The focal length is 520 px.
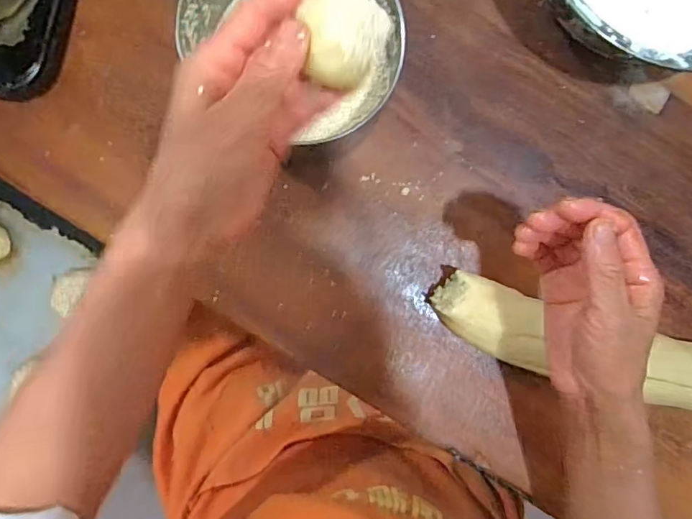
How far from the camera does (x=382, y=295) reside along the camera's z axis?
0.411 m

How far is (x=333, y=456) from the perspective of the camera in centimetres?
47.9

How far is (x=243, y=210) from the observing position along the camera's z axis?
26.0 centimetres

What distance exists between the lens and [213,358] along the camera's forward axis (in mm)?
546

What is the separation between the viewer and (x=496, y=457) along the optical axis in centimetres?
41.7

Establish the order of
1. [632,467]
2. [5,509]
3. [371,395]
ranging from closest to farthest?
[5,509]
[632,467]
[371,395]

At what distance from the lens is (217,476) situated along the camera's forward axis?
1.598 ft

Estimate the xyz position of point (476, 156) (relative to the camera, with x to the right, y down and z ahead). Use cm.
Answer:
(10.5, -8.3, 41.0)

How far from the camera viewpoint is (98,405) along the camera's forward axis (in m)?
0.278

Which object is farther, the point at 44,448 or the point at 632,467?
the point at 632,467

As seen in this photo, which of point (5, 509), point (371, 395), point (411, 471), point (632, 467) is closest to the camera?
point (5, 509)

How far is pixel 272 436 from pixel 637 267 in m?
0.365

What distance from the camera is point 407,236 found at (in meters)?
0.412

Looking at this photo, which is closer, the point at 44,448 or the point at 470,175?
the point at 44,448

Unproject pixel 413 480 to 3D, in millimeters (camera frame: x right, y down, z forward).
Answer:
(58, 190, 442)

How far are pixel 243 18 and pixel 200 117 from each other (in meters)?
0.052

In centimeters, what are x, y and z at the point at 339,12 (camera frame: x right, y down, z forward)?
(-0.3, -11.0, 23.2)

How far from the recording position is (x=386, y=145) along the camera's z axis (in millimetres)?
407

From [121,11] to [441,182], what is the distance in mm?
276

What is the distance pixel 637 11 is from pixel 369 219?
0.289m

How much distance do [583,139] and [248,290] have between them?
0.295 meters

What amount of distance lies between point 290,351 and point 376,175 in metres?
0.153

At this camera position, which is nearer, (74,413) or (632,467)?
(74,413)
